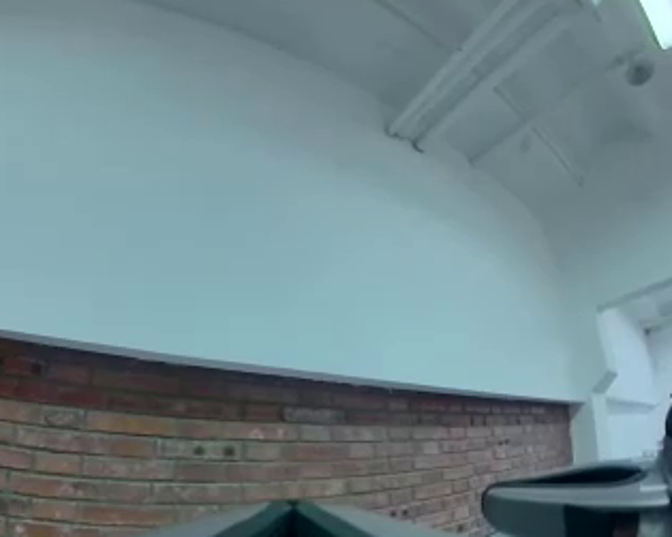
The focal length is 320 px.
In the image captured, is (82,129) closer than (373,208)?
Yes

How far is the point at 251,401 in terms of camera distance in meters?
0.85

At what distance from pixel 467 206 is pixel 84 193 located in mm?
1886

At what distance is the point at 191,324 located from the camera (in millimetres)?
729

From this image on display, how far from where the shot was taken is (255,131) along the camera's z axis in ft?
3.94

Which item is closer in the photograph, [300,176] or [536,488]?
[536,488]

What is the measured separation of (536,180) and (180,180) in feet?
8.94

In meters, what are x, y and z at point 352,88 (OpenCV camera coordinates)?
(0.106, -1.038, 1.838)

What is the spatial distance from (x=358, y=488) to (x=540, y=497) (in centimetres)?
97.4

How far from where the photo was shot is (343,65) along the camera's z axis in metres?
1.79

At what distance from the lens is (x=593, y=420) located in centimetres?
190.3

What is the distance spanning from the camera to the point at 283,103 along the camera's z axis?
1389mm

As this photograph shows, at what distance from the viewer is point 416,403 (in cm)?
119.7

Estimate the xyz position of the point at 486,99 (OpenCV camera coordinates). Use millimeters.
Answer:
(979, -1126, 2026)

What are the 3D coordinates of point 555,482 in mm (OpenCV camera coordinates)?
(125, 108, 135)

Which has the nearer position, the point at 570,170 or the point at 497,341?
the point at 497,341

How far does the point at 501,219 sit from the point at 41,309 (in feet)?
8.16

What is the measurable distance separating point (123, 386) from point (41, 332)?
24.9cm

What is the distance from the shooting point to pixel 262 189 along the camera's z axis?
42.18 inches

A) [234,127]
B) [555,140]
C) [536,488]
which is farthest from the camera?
[555,140]

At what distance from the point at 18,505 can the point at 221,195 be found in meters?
1.01

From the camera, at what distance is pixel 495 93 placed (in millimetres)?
1980

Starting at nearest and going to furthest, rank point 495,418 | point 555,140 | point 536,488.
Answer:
point 536,488 < point 495,418 < point 555,140
